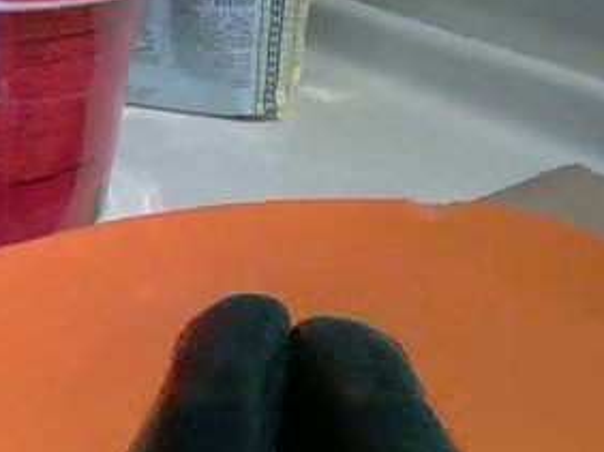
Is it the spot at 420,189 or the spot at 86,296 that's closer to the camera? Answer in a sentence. The nearer one is the spot at 86,296.
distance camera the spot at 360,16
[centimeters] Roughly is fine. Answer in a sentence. It's about 48 centimetres away.
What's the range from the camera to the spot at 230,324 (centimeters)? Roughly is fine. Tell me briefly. Roughly 10 centimetres from the viewpoint.
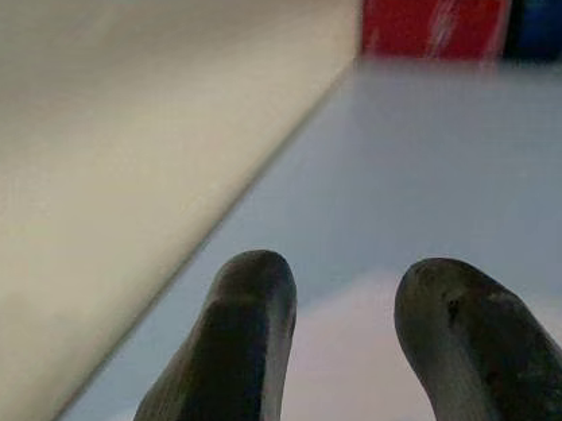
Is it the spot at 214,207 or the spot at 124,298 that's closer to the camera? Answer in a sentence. The nearer one is the spot at 124,298.
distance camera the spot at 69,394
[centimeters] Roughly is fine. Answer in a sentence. It's about 20 centimetres away.
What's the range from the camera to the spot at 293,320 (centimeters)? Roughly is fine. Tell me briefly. Roughly 10 centimetres from the viewpoint.
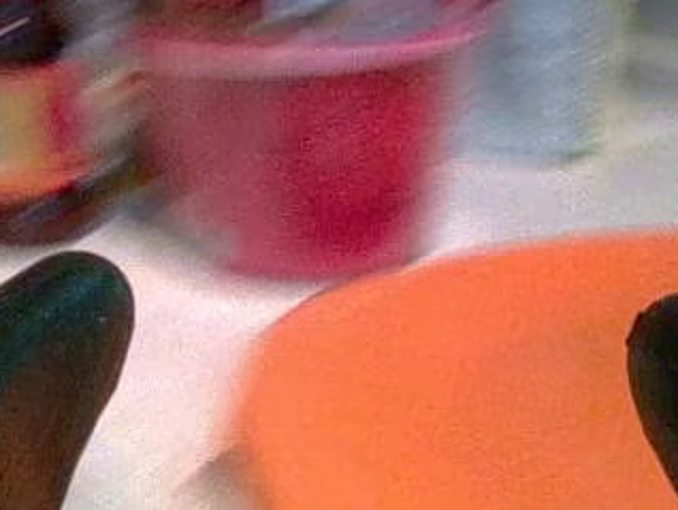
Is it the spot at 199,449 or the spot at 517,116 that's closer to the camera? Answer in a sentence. The nearer one is the spot at 199,449.
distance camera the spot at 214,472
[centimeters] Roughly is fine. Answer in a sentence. It's about 21 centimetres away.
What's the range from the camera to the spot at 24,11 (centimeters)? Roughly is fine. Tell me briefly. Roughly 30 centimetres from the viewpoint.
